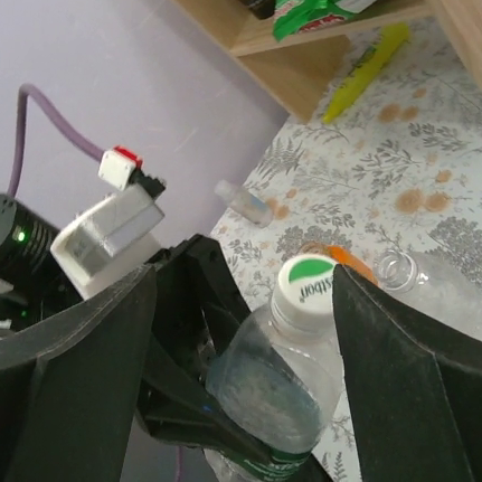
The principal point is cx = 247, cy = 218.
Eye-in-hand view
From the gripper's fingertips, what is the position of the bottle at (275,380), in centimeters? Axes: x right, y up, z backward.
1.6, -6.4, -7.5

